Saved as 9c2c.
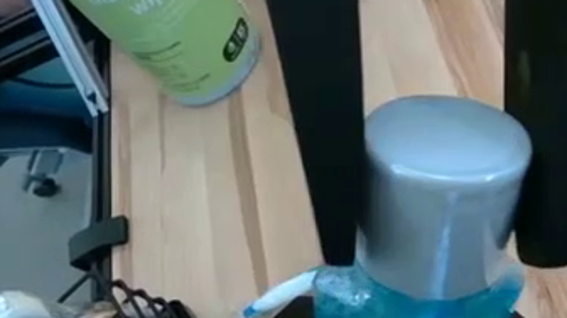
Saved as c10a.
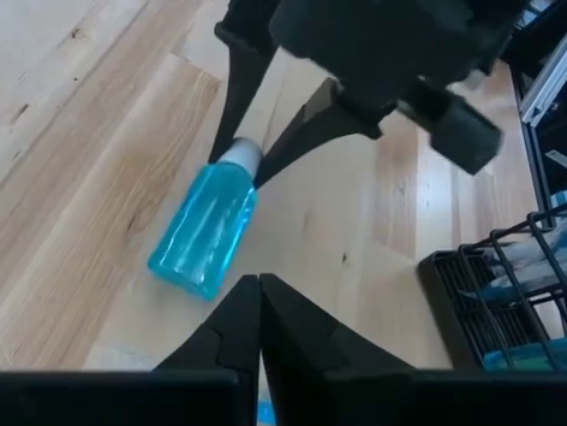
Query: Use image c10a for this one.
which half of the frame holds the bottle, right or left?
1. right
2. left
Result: 2.
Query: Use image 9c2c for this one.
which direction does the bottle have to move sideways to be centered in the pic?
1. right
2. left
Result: 2.
